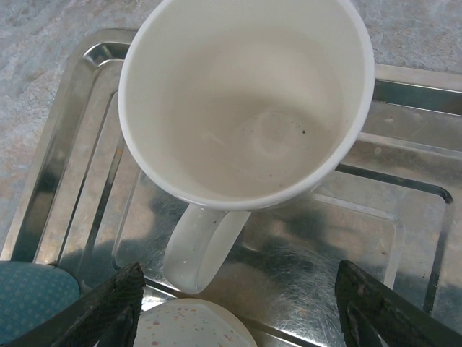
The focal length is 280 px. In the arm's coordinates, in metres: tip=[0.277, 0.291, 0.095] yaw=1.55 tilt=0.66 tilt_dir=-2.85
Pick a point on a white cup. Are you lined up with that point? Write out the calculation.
White cup: at (246, 94)
Spot straight below the gripper: (271, 251)
Offset right in the image ≈ -0.005 m
Offset up in the image ≈ 0.085 m
Image right, in the arm's axes = (cos(yaw), sin(yaw)) = (cos(1.55), sin(1.55)) = (0.021, 1.000)
Image up, in the arm's axes = (-sin(yaw), cos(yaw)) = (-1.000, 0.021)
Move = offset right × image right + offset up × image up = -0.005 × (0.021, 1.000) + 0.085 × (-1.000, 0.021) = (-0.085, -0.003) m
Target = tip + move = (0.277, 0.291) + (-0.085, -0.003) = (0.192, 0.288) m
Distance to move = √((-0.085)² + (-0.003)²) = 0.085 m
Lined up (within 0.02 m)? 0.085 ≥ 0.02, so no
